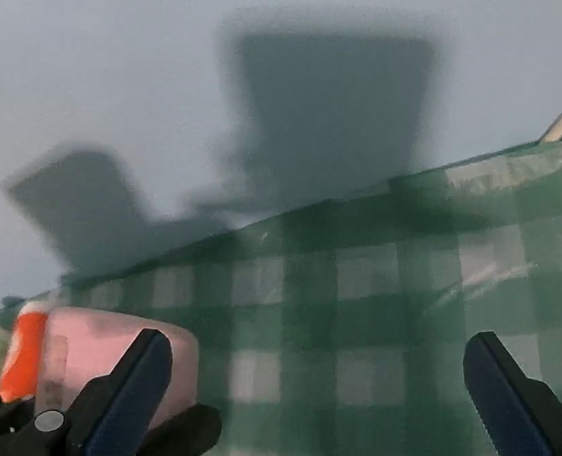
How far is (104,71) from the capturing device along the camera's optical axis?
0.512 ft

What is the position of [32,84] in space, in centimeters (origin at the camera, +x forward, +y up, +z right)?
(15.5, 6.2, -11.1)

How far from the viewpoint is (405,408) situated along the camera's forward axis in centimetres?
18.8

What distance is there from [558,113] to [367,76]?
0.373 feet

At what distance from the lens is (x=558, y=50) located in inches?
5.87

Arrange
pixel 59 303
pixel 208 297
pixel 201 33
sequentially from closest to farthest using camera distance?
1. pixel 201 33
2. pixel 208 297
3. pixel 59 303

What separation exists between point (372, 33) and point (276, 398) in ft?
0.618

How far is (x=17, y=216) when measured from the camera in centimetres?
24.4

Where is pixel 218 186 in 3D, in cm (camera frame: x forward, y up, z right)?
(23.7, 2.3, -3.6)

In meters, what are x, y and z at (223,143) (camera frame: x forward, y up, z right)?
(0.204, 0.041, -0.029)

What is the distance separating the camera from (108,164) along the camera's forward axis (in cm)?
21.0

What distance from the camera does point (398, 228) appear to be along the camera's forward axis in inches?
9.01

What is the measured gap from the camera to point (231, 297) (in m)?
0.261

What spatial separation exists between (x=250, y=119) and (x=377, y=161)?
0.076m

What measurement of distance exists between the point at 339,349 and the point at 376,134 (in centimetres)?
11.4

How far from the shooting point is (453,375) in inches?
7.25

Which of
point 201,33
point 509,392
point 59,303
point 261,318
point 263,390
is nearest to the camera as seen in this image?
point 509,392

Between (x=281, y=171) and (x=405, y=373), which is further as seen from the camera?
(x=281, y=171)

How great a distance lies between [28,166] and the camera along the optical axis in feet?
0.665

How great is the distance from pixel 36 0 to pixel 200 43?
0.068 m

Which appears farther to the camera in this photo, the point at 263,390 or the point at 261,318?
the point at 261,318

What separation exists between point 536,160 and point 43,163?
0.271m
